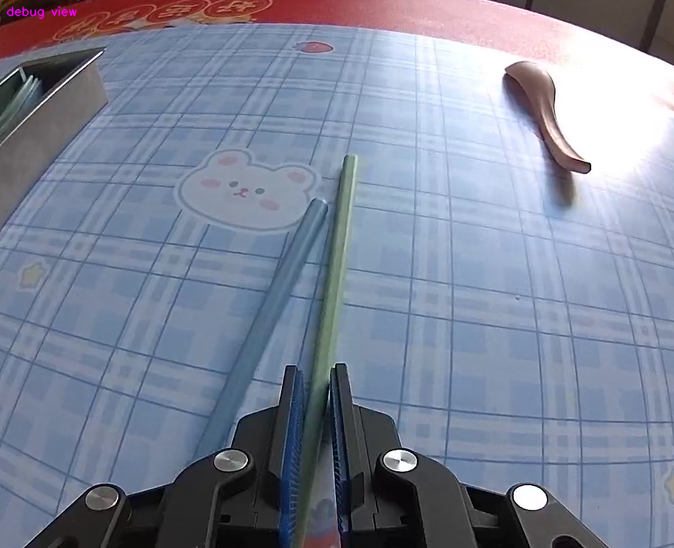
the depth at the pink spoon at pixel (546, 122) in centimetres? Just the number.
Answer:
22
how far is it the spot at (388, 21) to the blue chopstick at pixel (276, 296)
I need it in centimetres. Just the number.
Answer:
31
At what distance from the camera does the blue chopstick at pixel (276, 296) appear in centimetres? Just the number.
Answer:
14
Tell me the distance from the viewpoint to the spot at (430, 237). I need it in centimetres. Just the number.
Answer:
17
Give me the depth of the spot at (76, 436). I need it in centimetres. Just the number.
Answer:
11
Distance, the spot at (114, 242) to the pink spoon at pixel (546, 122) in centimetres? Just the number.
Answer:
25
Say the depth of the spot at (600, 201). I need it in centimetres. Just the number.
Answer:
19
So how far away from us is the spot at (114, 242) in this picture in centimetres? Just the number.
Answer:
16
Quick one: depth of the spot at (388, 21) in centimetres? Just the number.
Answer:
33
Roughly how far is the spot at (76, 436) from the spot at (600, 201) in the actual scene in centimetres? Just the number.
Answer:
26
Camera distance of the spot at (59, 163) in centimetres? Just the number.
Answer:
20
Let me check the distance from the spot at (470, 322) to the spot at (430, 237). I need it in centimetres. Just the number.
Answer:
4
